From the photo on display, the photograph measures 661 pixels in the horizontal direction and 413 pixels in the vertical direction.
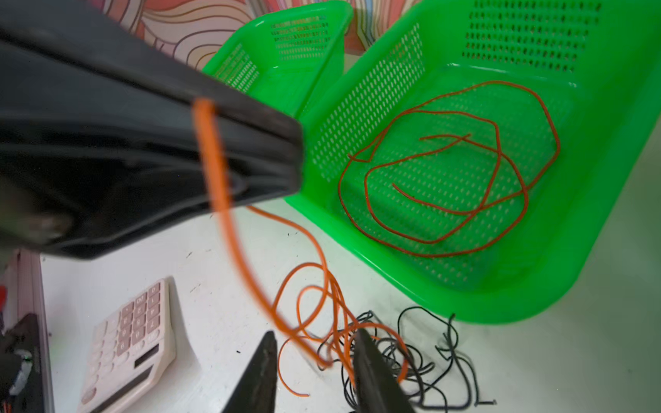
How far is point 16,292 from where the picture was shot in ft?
1.481

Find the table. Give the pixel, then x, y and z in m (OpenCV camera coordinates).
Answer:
(557,366), at (0.180, 0.118, 0.225)

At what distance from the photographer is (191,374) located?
296mm

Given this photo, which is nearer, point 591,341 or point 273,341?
point 273,341

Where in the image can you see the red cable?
(448, 169)

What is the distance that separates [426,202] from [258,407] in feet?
0.950

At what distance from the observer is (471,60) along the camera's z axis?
0.405 metres

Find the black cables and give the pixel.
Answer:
(428,370)

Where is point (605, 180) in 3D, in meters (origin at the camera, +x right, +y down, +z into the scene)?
(0.191, -0.017, 0.194)

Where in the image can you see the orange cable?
[226, 220]

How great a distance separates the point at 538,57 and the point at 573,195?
247 millimetres

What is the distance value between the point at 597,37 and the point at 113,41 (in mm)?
451

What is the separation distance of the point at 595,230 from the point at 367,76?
27.3cm

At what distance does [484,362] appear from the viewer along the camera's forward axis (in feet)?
0.777

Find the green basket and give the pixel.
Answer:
[633,133]

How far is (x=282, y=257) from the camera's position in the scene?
34.1 centimetres

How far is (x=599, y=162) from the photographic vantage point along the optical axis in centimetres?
20.4

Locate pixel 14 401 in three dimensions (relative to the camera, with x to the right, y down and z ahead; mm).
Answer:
(-423, 244, 327)

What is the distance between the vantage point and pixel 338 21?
45.4 cm

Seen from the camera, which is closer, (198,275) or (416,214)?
(416,214)

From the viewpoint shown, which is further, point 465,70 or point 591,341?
point 465,70

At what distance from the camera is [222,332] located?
31.0 cm
